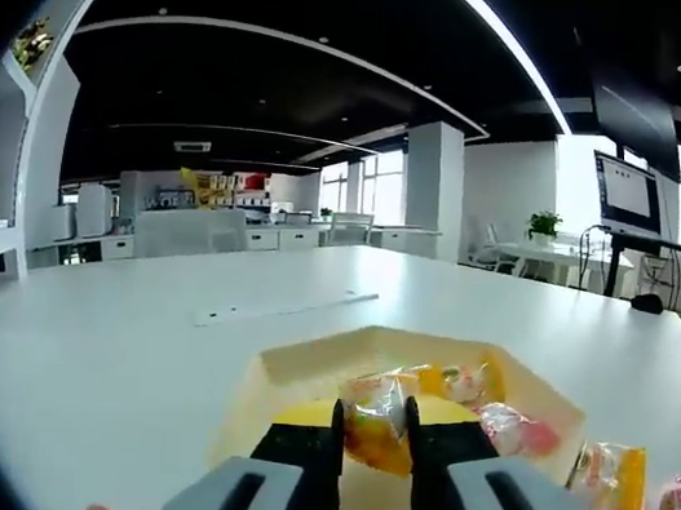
depth separation the surface at [309, 154] to the surface at [239, 185]	1.05 m.
the surface at [539, 199] observed depth	3.50 m.
less depth (the surface at [296, 122] vs the surface at [540, 260])	The surface at [540, 260].
the surface at [607, 300] distance from lens	0.38 m.
estimated depth of the surface at [392, 200]	5.09 m.
